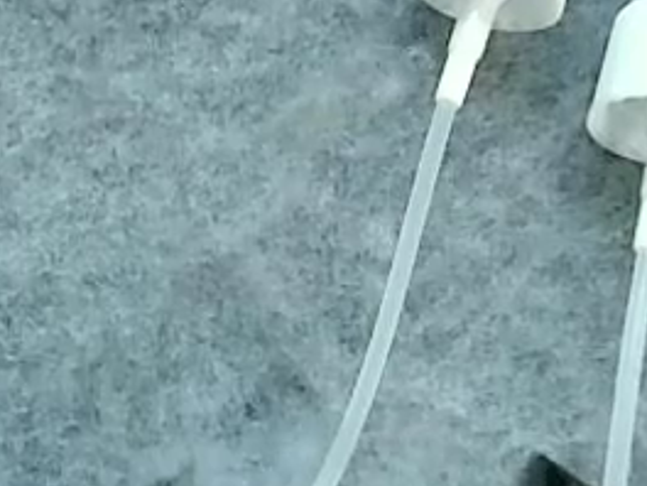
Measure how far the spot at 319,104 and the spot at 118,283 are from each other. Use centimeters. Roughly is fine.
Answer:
~4 cm
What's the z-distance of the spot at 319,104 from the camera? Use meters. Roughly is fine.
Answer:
~0.17 m
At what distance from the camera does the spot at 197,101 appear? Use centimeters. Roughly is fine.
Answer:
~17 cm
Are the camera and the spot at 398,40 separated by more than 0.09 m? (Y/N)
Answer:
Y
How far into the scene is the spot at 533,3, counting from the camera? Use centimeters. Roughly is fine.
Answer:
~16 cm
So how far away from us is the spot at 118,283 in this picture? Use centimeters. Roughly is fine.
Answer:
~17 cm
